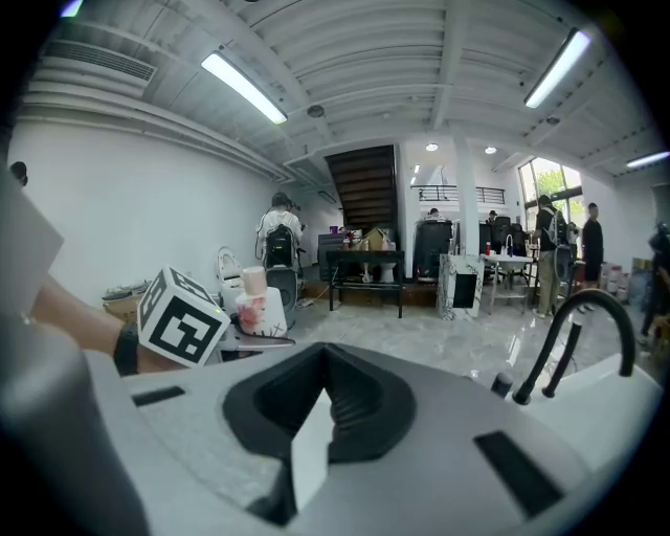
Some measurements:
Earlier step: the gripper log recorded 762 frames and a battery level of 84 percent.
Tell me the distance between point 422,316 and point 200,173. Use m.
Approx. 3.77 m

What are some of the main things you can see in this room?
People, a staircase, tables, ceiling lights, a marker cube

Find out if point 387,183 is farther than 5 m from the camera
No

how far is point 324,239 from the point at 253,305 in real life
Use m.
Approx. 2.59 m

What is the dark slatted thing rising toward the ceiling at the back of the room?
It is a staircase seen from below.

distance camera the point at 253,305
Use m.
Approx. 0.20 m

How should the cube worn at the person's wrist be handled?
Gently, keeping its printed faces clean and uncovered

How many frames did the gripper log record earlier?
762 frames

